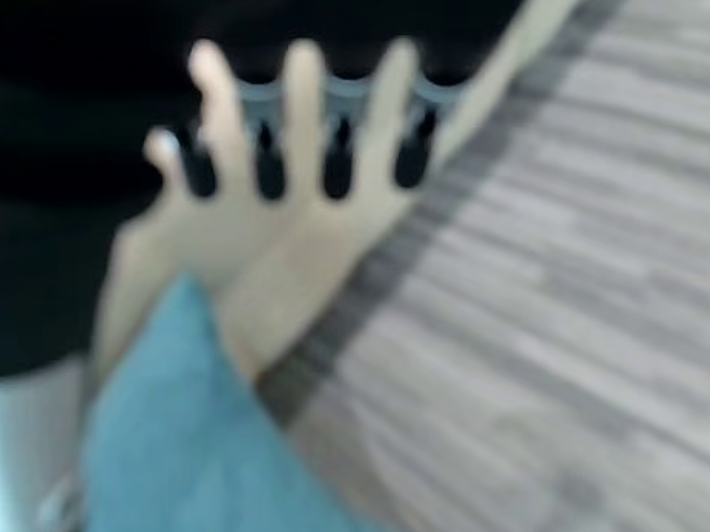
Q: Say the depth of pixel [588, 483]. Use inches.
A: Looks like 19.0 in.
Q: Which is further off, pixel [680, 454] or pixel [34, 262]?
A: Pixel [680, 454] is deeper.
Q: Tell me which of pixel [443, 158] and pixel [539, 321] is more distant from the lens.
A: pixel [443, 158]
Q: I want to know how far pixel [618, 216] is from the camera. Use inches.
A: It's about 25.7 in away.
